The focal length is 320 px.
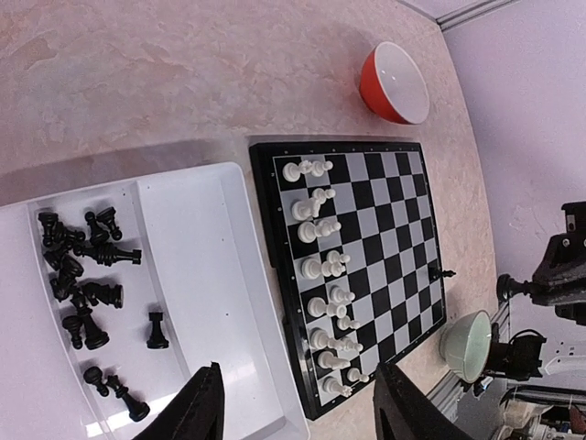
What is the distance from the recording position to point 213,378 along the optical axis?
0.293 ft

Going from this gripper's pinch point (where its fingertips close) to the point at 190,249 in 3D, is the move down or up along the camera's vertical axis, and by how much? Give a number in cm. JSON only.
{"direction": "up", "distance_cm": 2.7}

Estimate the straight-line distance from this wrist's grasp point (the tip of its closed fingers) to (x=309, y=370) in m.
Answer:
0.220

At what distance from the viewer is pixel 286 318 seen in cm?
30.1

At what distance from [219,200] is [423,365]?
39.3 centimetres

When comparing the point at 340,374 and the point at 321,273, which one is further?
the point at 340,374

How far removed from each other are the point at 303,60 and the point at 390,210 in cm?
20.8

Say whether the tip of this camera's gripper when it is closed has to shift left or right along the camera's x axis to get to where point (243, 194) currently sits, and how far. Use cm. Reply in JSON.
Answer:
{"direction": "left", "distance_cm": 4.1}

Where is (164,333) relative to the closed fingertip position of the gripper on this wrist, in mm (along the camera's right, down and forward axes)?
(-103, 38, 137)

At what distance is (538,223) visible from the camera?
2.034 ft

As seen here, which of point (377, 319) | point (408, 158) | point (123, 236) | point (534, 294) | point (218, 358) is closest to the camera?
point (534, 294)

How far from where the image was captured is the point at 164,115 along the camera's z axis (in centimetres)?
24.9

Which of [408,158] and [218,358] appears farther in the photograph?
[408,158]

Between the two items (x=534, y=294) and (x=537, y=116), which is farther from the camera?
(x=537, y=116)

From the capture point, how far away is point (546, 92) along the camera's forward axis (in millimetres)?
537

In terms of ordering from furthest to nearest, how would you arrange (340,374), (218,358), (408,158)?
(408,158) → (340,374) → (218,358)

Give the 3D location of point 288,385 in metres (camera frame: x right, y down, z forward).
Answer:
(-0.005, 0.147, 0.265)

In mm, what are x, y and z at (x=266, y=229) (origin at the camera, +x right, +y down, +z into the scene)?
(-24, 8, 290)

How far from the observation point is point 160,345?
0.216 m

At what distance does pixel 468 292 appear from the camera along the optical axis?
1.786ft

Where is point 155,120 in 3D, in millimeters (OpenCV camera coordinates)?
(-115, -83, 244)

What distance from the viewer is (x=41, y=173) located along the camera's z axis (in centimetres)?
18.7

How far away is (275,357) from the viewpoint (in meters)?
0.269

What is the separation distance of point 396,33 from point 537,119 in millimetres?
400

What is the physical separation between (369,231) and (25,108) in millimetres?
357

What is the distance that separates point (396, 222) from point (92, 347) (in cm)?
35.2

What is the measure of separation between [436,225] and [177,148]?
37.4 cm
